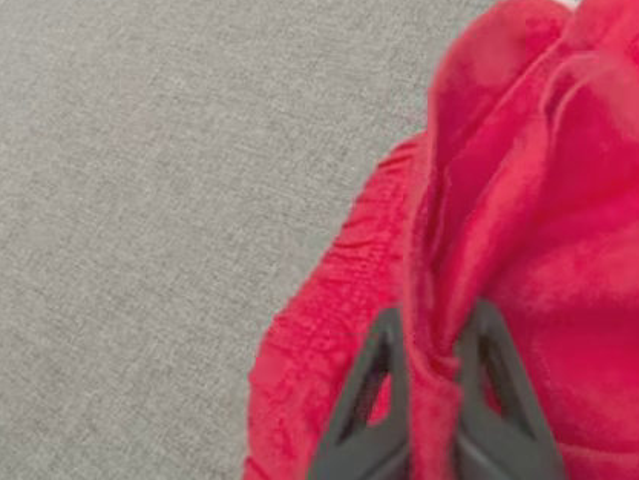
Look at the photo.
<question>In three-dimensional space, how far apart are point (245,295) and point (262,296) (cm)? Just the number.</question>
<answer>0.6</answer>
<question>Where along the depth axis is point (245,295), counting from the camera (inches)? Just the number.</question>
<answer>8.8</answer>
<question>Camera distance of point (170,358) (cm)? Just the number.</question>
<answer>22.5</answer>
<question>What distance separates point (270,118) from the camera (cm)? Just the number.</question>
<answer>25.5</answer>
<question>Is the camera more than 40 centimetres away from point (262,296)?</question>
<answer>No.</answer>
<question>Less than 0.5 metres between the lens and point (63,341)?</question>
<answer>Yes.</answer>
